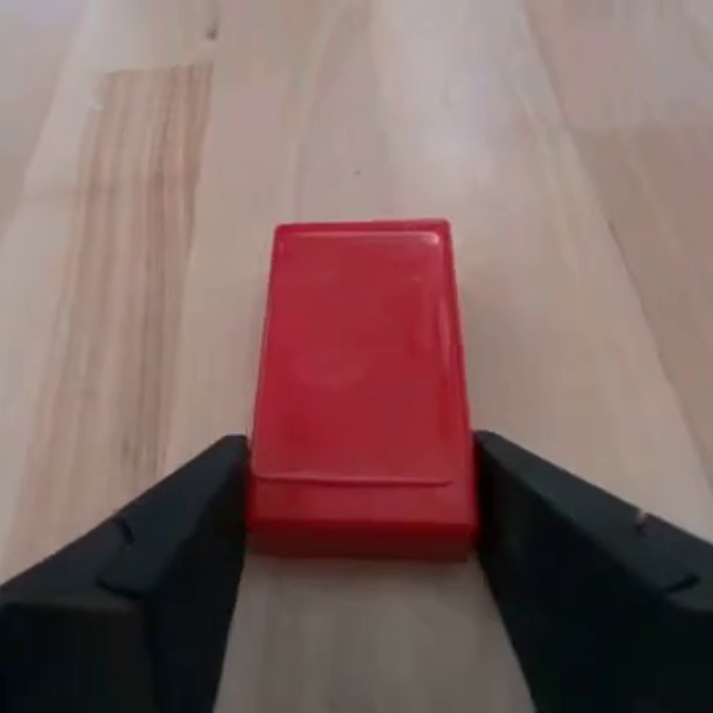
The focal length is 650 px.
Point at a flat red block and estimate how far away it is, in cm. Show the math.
Location: (359, 377)
Edges: (258, 390), (464, 390)
Apparent size = 464 − 258 = 206 px
Actual size ≈ 3.2 cm
Distance = focal length × actual size / apparent size = 650 × 3.2 / 206 = 10.1 cm
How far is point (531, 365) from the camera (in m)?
0.12
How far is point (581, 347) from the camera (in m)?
0.12
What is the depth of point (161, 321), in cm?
12.9
